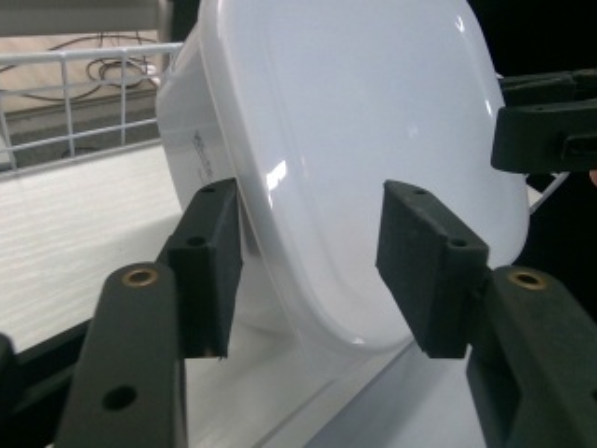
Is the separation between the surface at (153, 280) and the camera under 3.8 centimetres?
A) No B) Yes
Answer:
A) No
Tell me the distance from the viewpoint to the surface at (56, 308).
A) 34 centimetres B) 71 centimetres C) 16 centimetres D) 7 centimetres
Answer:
A) 34 centimetres
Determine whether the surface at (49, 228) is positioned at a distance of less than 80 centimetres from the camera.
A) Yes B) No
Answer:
A) Yes
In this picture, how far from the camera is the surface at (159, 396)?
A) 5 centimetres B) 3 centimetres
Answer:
A) 5 centimetres
